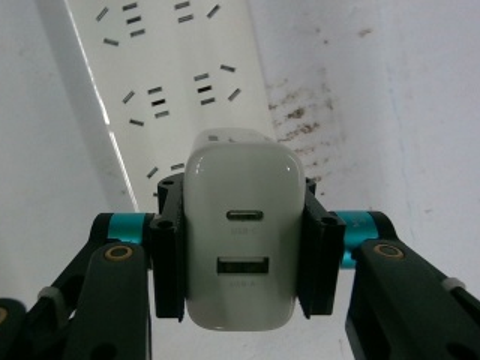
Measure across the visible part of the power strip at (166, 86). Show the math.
Real size ≈ 8.4 cm
Edge pixels: (104, 107), (257, 56)
Size in pixels = √((257 - 104)² + (107 - 56)²) = 161 px
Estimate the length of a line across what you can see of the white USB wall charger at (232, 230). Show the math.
Real size ≈ 2.9 cm
Edge pixels: (188, 230), (299, 230)
Size in pixels = 299 - 188 = 111 px
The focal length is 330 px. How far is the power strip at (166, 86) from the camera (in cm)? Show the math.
Distance from the camera = focal length · real size / size in pixels = 330 · 8.4 / 161 = 17.2 cm
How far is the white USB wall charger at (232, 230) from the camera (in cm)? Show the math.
Distance from the camera = focal length · real size / size in pixels = 330 · 2.9 / 111 = 8.6 cm
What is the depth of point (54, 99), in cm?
19.8
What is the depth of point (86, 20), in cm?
16.1
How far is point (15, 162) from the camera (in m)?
0.207
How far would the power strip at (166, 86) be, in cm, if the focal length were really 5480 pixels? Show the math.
Distance from the camera = focal length · real size / size in pixels = 5480 · 8.4 / 161 = 285.9 cm
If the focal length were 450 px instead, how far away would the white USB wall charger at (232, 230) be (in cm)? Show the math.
Distance from the camera = focal length · real size / size in pixels = 450 · 2.9 / 111 = 11.8 cm
